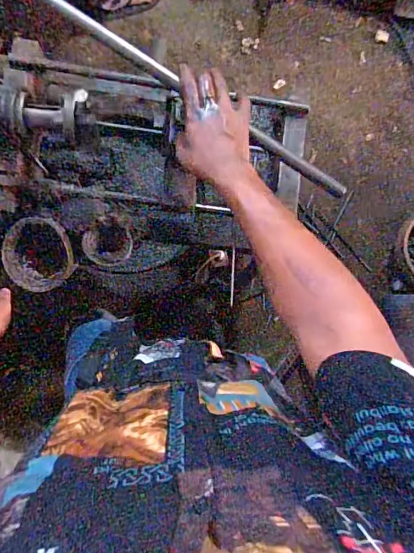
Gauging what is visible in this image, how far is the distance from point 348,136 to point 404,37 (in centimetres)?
41.7

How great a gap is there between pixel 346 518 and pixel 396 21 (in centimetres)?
176.6

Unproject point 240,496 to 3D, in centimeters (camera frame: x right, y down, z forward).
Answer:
(1.9, 12.7, 24.0)

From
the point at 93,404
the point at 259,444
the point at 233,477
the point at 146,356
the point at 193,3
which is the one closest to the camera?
the point at 233,477

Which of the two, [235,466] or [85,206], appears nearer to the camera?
[235,466]

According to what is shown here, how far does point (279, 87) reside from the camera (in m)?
1.50

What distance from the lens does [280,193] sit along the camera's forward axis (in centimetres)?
74.9

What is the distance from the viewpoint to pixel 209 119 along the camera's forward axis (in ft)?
1.69

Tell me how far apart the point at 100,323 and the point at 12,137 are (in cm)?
33.4

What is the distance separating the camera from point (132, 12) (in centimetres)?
139.4

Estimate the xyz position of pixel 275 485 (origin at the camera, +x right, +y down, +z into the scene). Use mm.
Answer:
(41, 124, 247)

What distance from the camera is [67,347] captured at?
0.71m

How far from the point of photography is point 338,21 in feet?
4.82

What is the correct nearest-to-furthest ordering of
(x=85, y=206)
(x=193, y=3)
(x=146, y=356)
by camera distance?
(x=146, y=356) < (x=85, y=206) < (x=193, y=3)

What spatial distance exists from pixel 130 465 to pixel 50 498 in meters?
0.05

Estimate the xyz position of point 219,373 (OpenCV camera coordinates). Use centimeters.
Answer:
(1.4, 11.4, 48.9)

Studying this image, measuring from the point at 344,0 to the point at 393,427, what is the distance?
1.60 m

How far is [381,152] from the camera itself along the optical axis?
59.21 inches

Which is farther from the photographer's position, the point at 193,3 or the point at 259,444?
the point at 193,3

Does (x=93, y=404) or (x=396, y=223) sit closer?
(x=93, y=404)

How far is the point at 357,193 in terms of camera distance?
5.050ft

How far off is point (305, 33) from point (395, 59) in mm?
366

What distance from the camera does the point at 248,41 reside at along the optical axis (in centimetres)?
144.5
